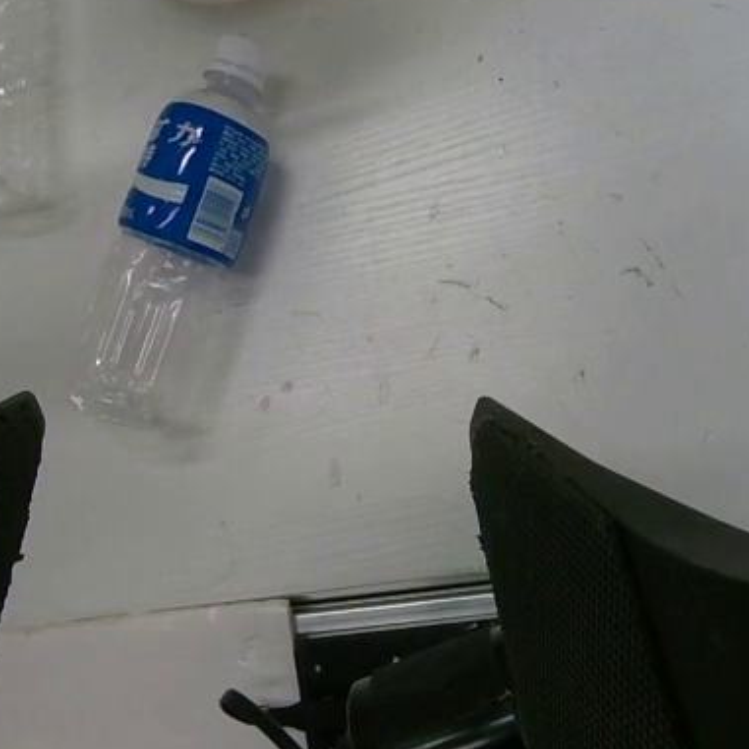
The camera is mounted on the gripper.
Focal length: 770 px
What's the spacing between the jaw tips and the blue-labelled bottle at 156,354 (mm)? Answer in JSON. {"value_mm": 292}
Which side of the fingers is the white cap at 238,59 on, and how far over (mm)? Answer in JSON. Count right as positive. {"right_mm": -20}
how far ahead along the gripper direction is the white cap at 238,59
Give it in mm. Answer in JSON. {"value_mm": 275}
